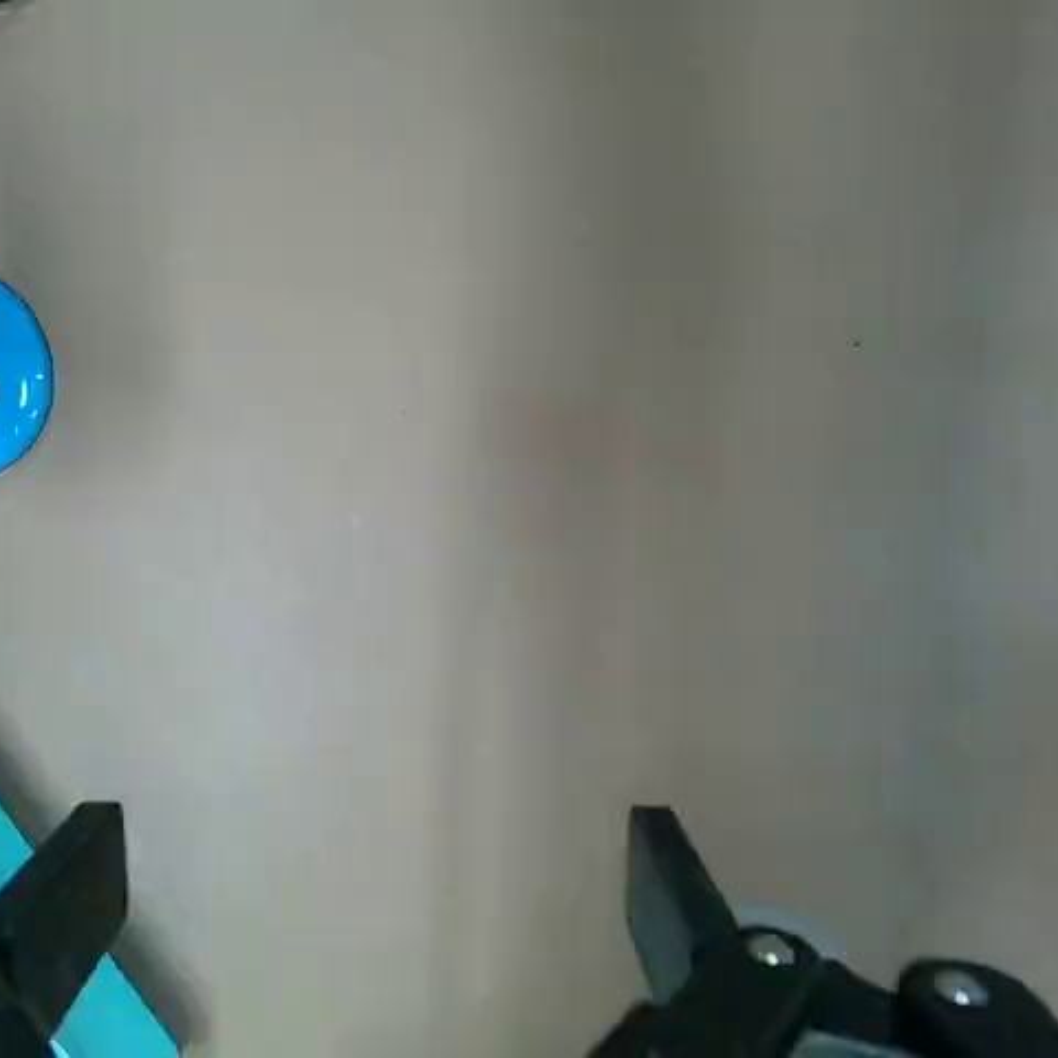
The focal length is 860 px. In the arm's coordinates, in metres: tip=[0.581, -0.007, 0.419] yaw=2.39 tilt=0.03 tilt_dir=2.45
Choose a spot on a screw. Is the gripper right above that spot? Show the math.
Screw: pixel (955, 981)
Where the gripper would land: (404, 538)
Error right in the picture: about 0.063 m
Error up in the picture: about 0.012 m, after correcting for the viewing angle (in raw pixels, the point is below the landing spot)
Picture right, in the arm's axes = (cos(yaw), sin(yaw)) = (cos(2.39), sin(2.39)) = (-0.731, 0.683)
Picture up, in the arm's axes = (-sin(yaw), cos(yaw)) = (-0.683, -0.731)
Move = error right * picture right + error up * picture up = 0.063 * (-0.731, 0.683) + 0.012 * (-0.683, -0.731) = (-0.054, 0.034) m
Goal = tip + move = (0.581, -0.007) + (-0.054, 0.034) = (0.527, 0.027) m
Distance to move = sqrt((-0.054)^2 + 0.034^2) = 0.064 m
Lined up (within 0.02 m)? 0.064 >= 0.02, so no
